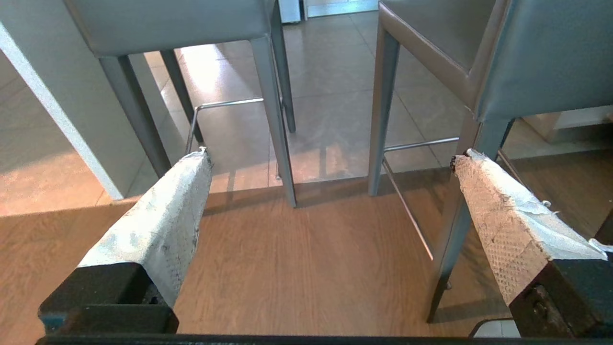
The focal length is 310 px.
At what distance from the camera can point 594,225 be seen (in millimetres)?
836

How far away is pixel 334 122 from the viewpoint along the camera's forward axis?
1282mm

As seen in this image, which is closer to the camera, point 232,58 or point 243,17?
point 243,17

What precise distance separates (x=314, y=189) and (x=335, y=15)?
173.4cm

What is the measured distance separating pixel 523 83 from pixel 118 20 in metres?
0.66

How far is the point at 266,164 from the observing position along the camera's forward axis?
1.12m

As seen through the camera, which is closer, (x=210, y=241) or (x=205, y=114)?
(x=210, y=241)

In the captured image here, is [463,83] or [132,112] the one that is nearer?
[463,83]

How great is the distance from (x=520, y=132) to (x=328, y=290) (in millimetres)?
919

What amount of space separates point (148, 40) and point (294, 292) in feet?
2.12

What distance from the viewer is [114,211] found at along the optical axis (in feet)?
3.33

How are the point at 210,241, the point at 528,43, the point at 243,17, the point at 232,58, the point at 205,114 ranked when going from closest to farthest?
the point at 528,43 < the point at 243,17 < the point at 210,241 < the point at 205,114 < the point at 232,58

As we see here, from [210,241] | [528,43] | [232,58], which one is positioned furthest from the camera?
[232,58]

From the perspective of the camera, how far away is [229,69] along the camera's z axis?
176.3cm

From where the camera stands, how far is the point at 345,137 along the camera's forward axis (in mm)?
1202

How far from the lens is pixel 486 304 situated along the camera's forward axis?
71.3cm

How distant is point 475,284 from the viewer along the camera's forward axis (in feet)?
2.45

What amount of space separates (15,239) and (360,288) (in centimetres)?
106.9

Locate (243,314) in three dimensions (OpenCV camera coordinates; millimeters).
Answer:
(-156, 328, 742)

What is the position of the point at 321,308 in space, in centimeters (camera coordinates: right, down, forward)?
(3.1, 31.2, 74.0)

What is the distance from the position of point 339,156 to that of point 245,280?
544mm

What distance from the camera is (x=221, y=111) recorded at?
142.5 centimetres

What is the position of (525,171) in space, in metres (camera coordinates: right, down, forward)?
(0.698, -0.020, 0.992)
